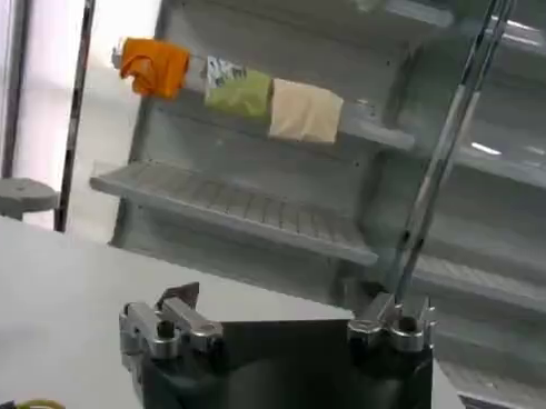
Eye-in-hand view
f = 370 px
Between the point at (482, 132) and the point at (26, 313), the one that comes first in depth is the point at (26, 313).
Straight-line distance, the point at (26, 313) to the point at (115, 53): 911 millimeters.
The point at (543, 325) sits 1497 millimeters from the camera.
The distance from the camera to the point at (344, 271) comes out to 1490 millimeters.
